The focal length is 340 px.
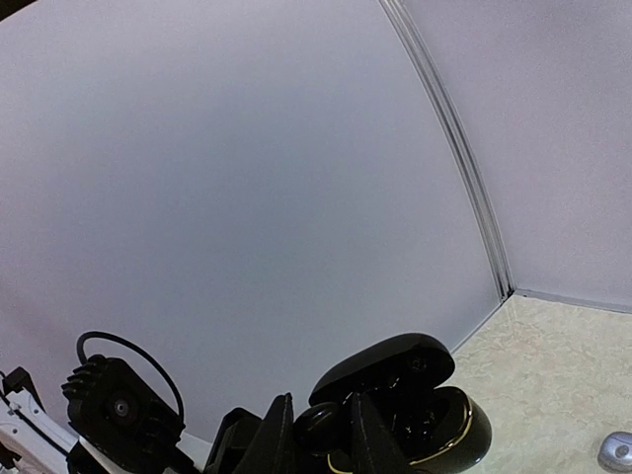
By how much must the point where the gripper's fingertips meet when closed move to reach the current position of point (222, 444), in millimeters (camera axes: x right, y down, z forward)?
(-49, 53, 49)

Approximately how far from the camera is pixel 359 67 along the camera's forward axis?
0.573 meters

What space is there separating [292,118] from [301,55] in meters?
0.122

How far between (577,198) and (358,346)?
474 millimetres

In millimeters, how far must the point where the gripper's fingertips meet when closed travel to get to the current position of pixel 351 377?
13

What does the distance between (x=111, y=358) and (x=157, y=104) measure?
437mm

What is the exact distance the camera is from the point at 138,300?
1.437ft

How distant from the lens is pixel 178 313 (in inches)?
18.14

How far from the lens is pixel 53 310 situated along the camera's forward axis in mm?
385

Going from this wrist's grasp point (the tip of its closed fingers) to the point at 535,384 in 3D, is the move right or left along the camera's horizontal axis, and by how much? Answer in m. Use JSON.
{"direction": "right", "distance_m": 0.339}

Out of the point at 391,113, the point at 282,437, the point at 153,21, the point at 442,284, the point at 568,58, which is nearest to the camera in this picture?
the point at 282,437

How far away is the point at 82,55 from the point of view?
0.387 m

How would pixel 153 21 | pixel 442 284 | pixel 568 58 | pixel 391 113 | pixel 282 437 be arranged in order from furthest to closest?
1. pixel 442 284
2. pixel 391 113
3. pixel 153 21
4. pixel 568 58
5. pixel 282 437

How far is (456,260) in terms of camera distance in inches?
26.21

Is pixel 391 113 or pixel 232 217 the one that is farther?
pixel 391 113

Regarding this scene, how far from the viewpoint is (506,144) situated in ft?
1.832

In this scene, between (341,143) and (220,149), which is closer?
(220,149)

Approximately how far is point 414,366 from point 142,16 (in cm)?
60.5

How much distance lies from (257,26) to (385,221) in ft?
1.364

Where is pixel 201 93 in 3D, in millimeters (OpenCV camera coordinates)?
(-178, -219, 468)

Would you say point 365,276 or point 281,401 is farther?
point 365,276

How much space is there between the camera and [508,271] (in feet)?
2.280

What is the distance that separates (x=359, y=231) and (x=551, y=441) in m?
0.449

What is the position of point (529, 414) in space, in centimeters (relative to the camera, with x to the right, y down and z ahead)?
(30.6, 25.8, 37.2)

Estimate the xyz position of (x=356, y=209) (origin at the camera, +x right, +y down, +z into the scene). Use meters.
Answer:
(0.067, -0.044, 0.572)

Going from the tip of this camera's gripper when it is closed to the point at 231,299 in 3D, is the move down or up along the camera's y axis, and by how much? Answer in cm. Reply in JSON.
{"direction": "down", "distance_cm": 4.4}

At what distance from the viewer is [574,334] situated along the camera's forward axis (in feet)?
1.485
